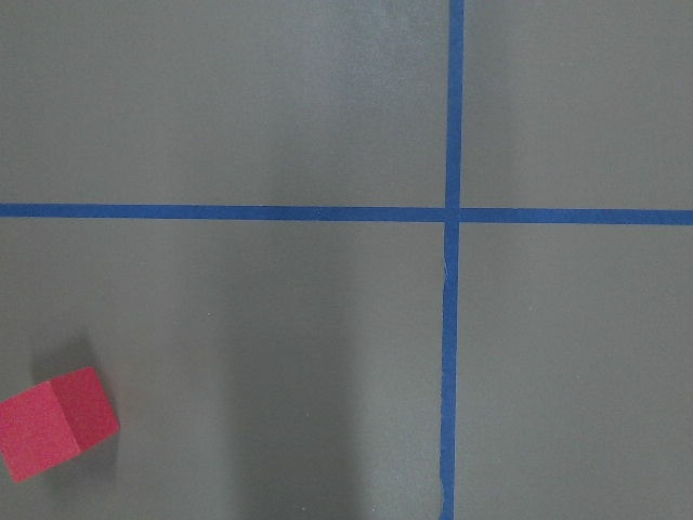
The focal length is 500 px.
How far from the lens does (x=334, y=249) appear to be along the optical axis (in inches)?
13.87

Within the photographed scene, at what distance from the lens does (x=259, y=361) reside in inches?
14.00

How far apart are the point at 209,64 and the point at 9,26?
15.7cm

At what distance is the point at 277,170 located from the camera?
35.5 cm

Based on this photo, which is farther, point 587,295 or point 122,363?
point 122,363

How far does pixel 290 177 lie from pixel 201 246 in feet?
0.266

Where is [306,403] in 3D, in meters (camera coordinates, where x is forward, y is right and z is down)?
(0.353, -0.028, 0.103)

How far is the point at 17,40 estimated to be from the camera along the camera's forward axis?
370 millimetres

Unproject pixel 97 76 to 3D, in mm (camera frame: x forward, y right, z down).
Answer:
(365, -182, -133)

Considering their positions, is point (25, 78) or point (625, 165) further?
point (25, 78)

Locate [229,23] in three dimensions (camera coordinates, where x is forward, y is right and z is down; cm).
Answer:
(35.8, -8.4, -16.9)

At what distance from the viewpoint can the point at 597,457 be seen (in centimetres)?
33.9

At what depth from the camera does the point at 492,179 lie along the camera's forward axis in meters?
0.345

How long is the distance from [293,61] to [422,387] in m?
0.247

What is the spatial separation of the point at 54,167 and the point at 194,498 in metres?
0.262

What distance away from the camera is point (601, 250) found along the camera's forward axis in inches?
13.36

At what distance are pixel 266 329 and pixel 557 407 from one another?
0.681ft

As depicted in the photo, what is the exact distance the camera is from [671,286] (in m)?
0.336

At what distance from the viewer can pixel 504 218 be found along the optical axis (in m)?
0.344

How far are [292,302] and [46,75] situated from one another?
24.9cm
